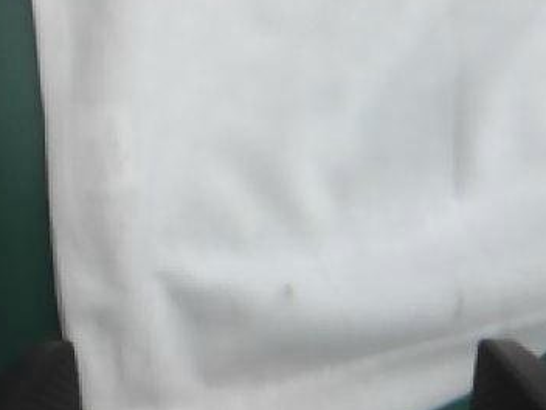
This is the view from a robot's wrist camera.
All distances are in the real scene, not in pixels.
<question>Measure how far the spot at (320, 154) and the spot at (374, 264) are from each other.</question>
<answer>They're about 3.6 centimetres apart.</answer>
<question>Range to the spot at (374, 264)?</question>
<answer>I'd estimate 22.2 centimetres.</answer>
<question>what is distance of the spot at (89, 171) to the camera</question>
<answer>About 19.6 centimetres.</answer>
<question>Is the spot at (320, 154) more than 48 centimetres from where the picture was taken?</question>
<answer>No.</answer>
